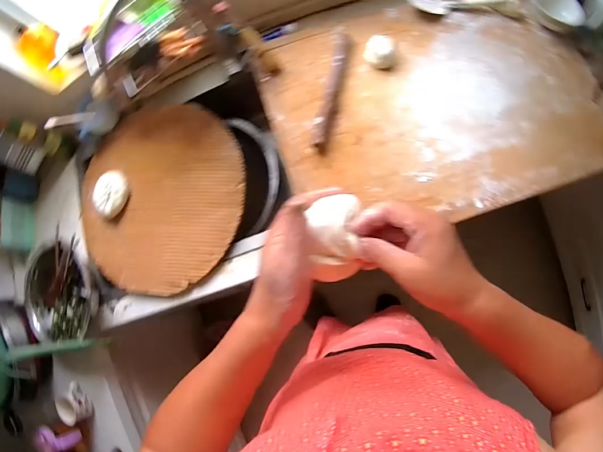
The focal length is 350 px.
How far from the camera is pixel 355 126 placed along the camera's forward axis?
636 mm

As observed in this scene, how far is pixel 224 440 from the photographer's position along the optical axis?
1.063 feet

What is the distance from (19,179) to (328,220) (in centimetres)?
93.9

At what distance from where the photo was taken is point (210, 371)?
31.8 centimetres

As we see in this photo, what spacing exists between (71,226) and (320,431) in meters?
0.82

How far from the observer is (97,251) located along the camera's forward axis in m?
0.74

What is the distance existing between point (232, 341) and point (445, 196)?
446 mm

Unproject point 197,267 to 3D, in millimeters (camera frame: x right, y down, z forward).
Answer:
(-208, 81, 681)

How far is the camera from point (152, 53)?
596mm

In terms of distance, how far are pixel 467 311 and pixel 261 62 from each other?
1.949 ft

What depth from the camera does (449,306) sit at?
0.29 m

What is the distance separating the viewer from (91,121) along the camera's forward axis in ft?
2.28

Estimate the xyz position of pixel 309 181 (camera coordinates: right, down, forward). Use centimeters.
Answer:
(1.5, -8.1, 64.5)

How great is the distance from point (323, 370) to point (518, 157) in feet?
1.73

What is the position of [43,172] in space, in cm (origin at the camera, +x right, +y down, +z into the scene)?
(-77.1, -17.6, 84.7)

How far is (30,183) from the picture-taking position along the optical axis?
2.563 feet

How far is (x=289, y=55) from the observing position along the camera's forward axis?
2.197 ft
